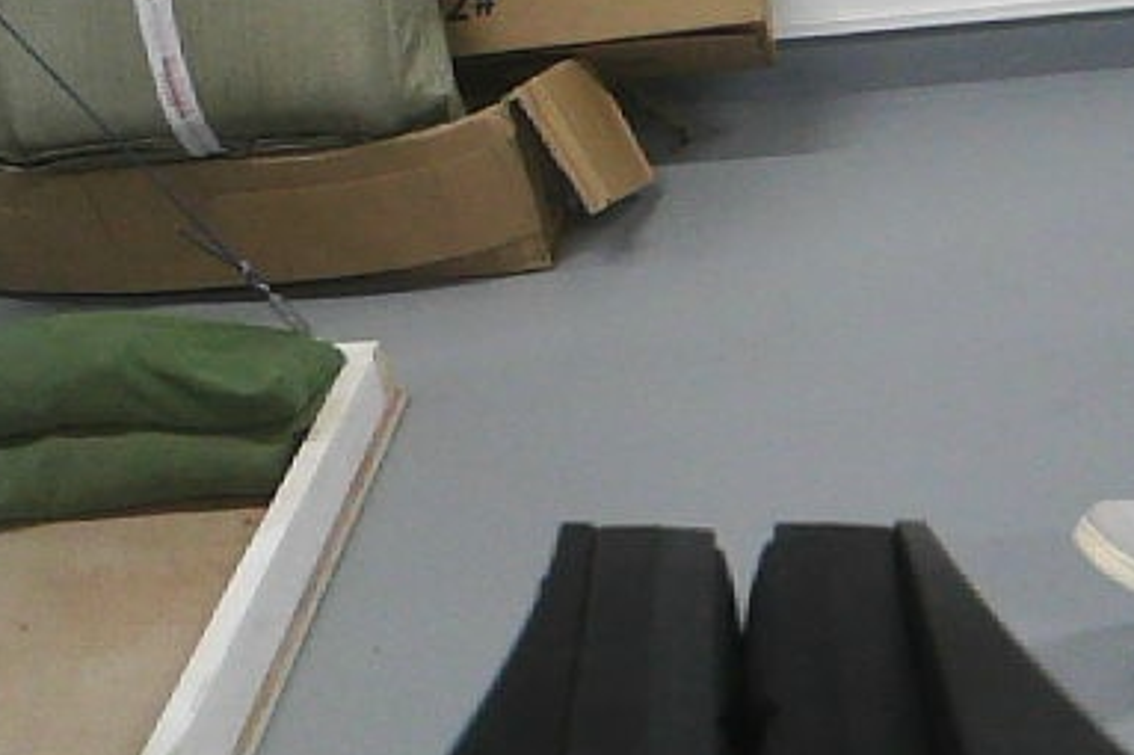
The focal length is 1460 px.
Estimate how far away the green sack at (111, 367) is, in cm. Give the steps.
True size ≈ 13.4 cm
Edge pixels: (110, 311), (114, 427)
Apparent size = √((114 - 110)² + (427 - 311)²) = 116 px
Distance from the camera = focal length · true size / apparent size = 1460 · 13.4 / 116 = 168.7 cm
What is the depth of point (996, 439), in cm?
162.1
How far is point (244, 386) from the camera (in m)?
1.576
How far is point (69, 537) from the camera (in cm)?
163.2
